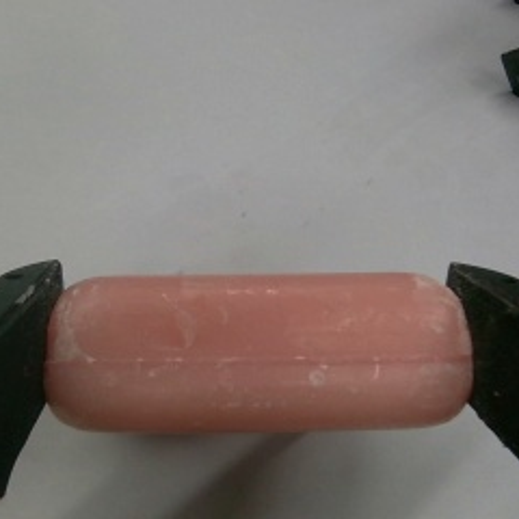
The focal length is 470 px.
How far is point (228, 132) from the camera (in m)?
0.201
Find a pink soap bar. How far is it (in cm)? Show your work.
Location: (187, 353)
Opposite edges: (48, 355), (469, 351)
Apparent size = √((469 - 48)² + (355 - 351)²) = 421 px
Actual size ≈ 7.3 cm
Distance from the camera = focal length · actual size / apparent size = 470 · 7.3 / 421 = 8.1 cm
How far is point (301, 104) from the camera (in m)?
0.210
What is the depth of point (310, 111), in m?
0.208
